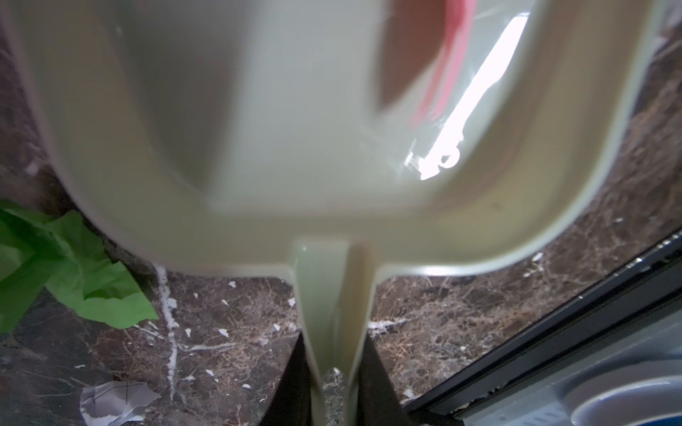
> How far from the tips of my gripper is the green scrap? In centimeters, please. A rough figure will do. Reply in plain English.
From the fingertips, the distance to the green scrap comes to 12 centimetres.
